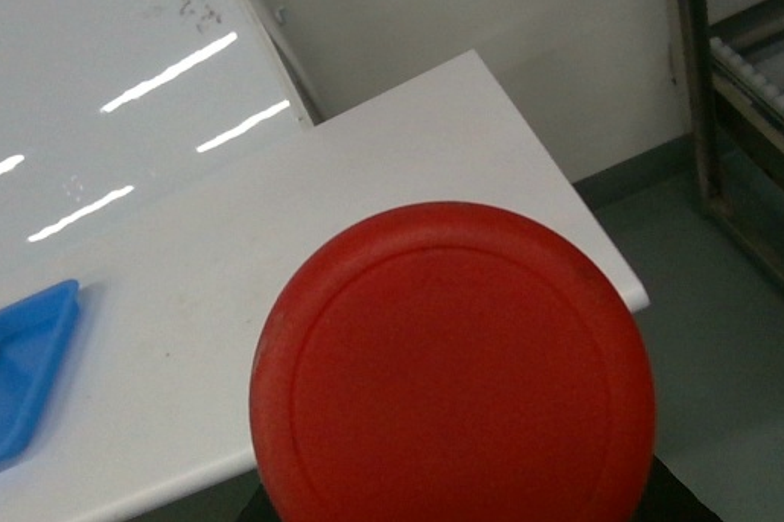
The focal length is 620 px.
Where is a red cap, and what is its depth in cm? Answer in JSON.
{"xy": [454, 401], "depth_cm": 6.4}
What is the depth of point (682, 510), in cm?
6.6
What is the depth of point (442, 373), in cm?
6.5
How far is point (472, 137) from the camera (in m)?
0.691
